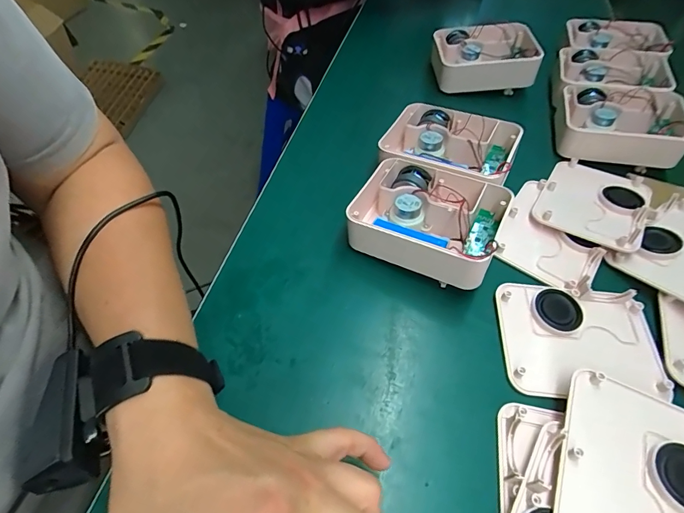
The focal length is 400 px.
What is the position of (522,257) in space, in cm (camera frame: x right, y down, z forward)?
(17.1, 0.1, 38.5)

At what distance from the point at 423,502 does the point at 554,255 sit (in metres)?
0.255

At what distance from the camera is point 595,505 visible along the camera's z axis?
0.244 meters

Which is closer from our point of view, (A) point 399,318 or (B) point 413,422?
(B) point 413,422

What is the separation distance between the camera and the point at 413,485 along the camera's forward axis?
0.268 m

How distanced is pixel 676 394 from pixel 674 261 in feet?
0.416

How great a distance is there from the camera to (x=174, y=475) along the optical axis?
0.174 m

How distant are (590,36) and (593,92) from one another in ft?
0.569

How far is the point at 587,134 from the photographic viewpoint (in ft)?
1.477

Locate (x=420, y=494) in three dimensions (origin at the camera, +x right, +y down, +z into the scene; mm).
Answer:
(52, 157, 265)

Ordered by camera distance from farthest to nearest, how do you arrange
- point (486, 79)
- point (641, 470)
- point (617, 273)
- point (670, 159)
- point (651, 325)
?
point (486, 79) > point (670, 159) > point (617, 273) > point (651, 325) > point (641, 470)

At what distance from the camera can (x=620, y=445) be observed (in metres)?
0.268

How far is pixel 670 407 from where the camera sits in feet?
0.939

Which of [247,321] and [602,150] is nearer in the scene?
[247,321]

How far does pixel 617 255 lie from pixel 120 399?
1.352ft

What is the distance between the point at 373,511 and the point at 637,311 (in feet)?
0.953

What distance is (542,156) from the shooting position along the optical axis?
49.0cm

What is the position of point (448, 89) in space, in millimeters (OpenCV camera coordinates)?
(145, -227, 551)

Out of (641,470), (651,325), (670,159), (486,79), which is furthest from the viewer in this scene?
(486,79)

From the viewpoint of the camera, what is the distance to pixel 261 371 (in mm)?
307

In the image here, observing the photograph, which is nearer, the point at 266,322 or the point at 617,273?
the point at 266,322

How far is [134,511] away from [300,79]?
0.870 meters

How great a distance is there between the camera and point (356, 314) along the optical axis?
0.345 metres
